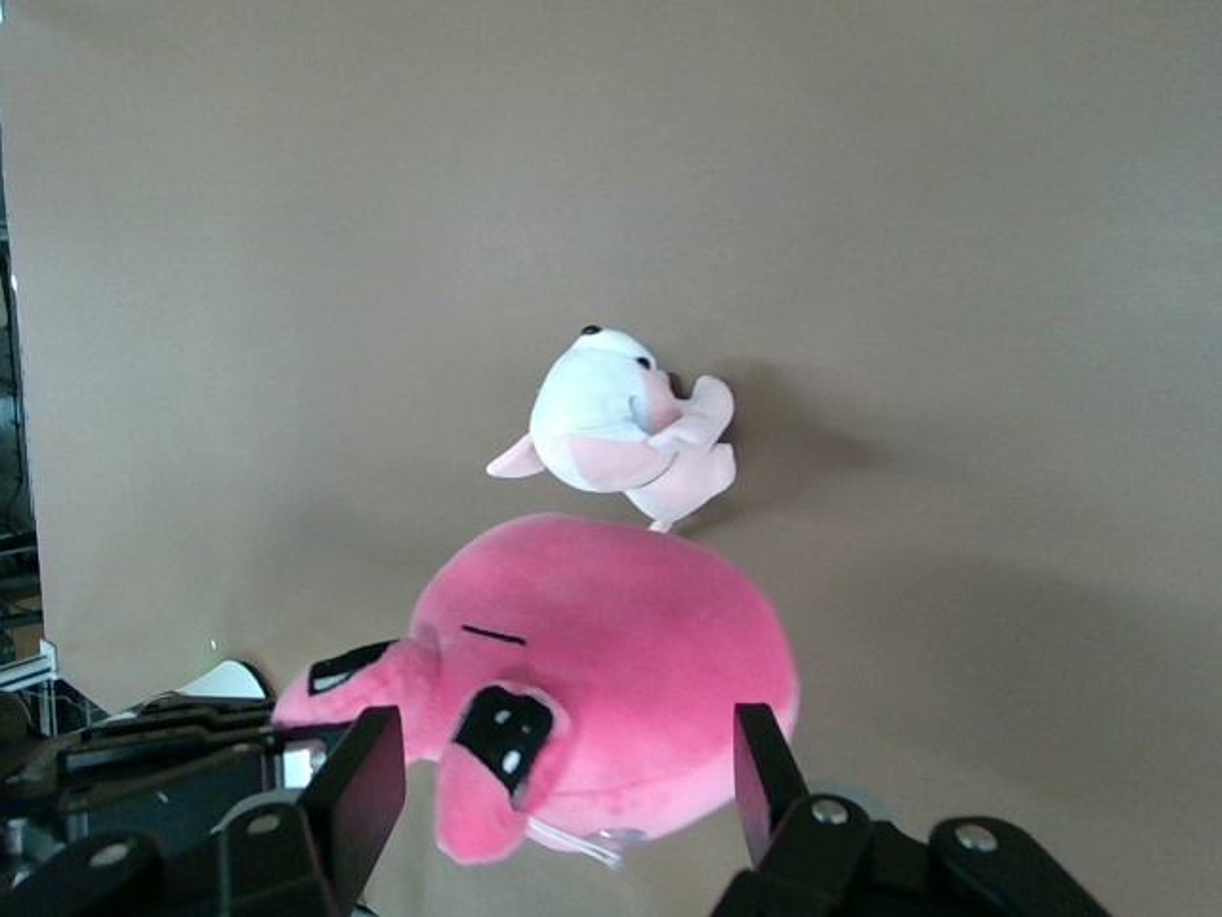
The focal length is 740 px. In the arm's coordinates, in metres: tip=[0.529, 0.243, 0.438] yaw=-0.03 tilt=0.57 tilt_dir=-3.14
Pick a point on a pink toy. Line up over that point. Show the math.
Pink toy: pixel (569, 669)
Where the gripper would land: (926, 470)
Error right in the picture ≈ -0.069 m
Error up in the picture ≈ -0.037 m
Picture right, in the arm's axes = (cos(yaw), sin(yaw)) = (cos(-0.03), sin(-0.03)) = (1.000, -0.030)
Picture up, in the arm's axes = (-sin(yaw), cos(yaw)) = (0.030, 1.000)
Move = error right × picture right + error up × picture up = -0.069 × (1.000, -0.030) + (-0.037) × (0.030, 1.000) = (-0.070, -0.035) m
New position = tip + move = (0.529, 0.243) + (-0.070, -0.035) = (0.459, 0.208) m
Length of the move = √((-0.070)² + (-0.035)²) = 0.078 m
Lined up to begin with (within 0.02 m)? 0.078 ≥ 0.02, so no
